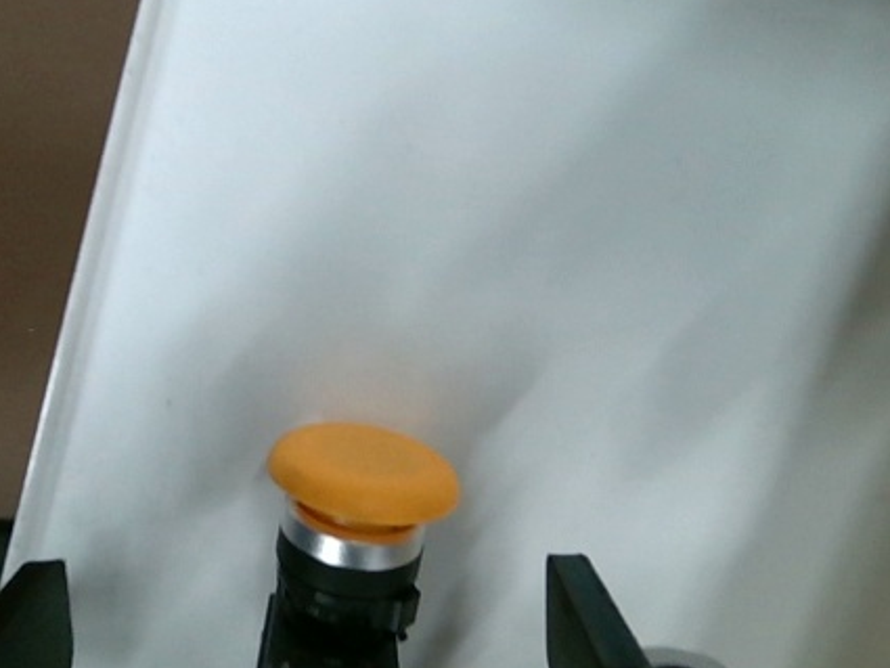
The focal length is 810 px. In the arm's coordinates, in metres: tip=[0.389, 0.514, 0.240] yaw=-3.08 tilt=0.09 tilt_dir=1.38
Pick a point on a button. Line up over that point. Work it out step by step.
Button: pixel (357, 493)
Going straight down, the gripper lands at: (307, 568)
Gap right in the picture: about 0.010 m
Gap up in the picture: about 0.015 m
Picture right, in the arm's axes = (cos(yaw), sin(yaw)) = (cos(-3.08), sin(-3.08)) = (-0.998, -0.062)
Picture up, in the arm's axes = (-sin(yaw), cos(yaw)) = (0.062, -0.998)
Move = gap right * picture right + gap up * picture up = 0.010 * (-0.998, -0.062) + 0.015 * (0.062, -0.998) = (-0.009, -0.016) m
Goal = tip + move = (0.389, 0.514) + (-0.009, -0.016) = (0.380, 0.498) m
Length of the move = sqrt((-0.009)^2 + (-0.016)^2) = 0.018 m
Lined up already (within 0.02 m)? 0.018 < 0.02, so yes
